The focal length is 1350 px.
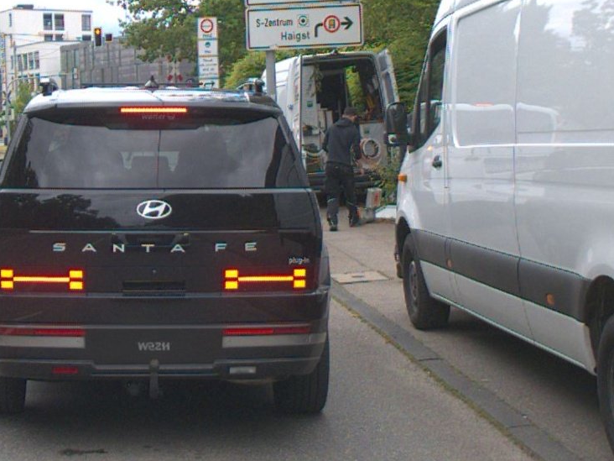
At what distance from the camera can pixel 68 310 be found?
6386mm

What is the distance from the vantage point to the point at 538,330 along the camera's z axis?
7579 millimetres

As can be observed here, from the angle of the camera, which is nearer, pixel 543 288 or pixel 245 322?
pixel 245 322

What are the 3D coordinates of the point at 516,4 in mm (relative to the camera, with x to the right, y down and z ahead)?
(1160, -1199, 7635)

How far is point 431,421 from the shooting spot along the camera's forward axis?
288 inches

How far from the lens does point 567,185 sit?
668 centimetres

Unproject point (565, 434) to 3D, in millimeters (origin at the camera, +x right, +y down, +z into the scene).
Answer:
(1251, 943, 6888)

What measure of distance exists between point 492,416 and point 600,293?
4.22ft

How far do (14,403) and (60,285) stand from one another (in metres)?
0.94

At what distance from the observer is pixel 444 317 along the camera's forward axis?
10119 millimetres

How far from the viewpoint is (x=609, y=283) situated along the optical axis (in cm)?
648

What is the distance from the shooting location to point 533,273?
742cm

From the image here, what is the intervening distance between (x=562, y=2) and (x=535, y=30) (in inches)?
15.7

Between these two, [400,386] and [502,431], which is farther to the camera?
[400,386]

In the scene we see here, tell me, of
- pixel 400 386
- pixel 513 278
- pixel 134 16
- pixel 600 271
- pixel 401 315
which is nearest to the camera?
pixel 600 271

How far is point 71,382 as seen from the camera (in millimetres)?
7162

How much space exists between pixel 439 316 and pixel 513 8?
301 centimetres

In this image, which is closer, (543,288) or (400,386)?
(543,288)

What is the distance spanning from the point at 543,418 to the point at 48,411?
2.62m

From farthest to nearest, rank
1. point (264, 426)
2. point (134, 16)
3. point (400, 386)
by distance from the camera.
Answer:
point (134, 16) → point (400, 386) → point (264, 426)

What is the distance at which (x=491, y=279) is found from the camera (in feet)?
26.9

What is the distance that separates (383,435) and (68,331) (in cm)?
170

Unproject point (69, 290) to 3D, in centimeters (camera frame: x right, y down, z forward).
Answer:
(-113, 27, 639)
